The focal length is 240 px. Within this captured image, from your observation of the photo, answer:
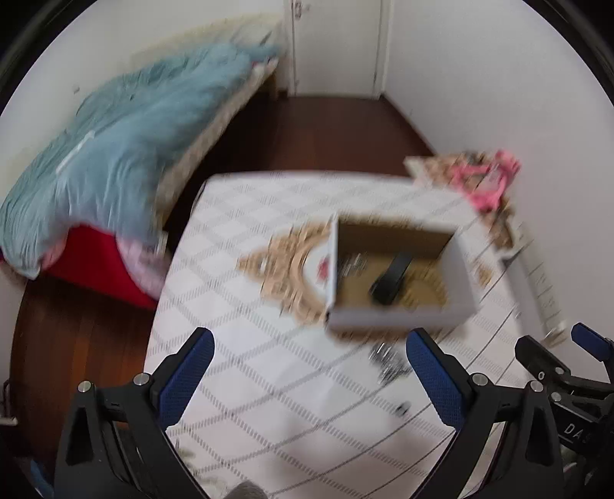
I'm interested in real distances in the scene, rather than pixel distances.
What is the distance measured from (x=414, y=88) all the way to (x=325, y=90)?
1.00 metres

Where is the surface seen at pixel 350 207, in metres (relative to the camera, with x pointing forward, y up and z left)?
(0.395, 0.093, -0.072)

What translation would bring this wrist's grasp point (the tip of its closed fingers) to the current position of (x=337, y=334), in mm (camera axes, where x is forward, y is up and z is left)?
(145, -55, -35)

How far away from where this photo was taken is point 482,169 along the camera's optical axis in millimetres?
680

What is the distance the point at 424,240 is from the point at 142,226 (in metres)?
0.47

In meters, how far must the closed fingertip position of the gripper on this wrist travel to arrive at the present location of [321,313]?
0.16

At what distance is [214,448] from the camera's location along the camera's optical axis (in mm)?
192

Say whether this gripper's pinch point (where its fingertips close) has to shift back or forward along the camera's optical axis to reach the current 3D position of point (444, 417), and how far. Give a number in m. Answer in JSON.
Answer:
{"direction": "back", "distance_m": 0.067}

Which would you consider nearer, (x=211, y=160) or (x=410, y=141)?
(x=211, y=160)

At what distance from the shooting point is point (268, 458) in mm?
190

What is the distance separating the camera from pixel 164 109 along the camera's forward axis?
1.443 feet

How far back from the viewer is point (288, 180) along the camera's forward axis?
1.428ft

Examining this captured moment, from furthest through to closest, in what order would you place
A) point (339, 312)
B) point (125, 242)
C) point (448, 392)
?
point (125, 242), point (339, 312), point (448, 392)

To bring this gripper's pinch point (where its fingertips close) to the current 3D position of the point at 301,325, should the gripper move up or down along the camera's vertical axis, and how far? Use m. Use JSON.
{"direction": "down", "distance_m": 0.045}

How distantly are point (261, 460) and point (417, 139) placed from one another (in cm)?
178.3

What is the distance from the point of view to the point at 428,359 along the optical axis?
0.279 feet

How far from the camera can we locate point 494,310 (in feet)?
0.92

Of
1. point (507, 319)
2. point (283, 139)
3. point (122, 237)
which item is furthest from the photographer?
point (283, 139)

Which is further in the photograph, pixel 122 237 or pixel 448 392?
pixel 122 237

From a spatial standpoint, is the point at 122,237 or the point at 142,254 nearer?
the point at 122,237

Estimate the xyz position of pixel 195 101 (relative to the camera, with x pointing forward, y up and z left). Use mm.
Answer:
(528, 478, 342)

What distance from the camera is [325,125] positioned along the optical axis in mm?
1500

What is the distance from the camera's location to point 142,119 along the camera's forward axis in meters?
0.38

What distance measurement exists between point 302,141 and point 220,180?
1107 mm

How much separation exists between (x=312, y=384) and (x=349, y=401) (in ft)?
0.16

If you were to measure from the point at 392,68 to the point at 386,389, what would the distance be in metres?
2.37

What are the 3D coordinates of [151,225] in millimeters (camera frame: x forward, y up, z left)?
(378, 67, 302)
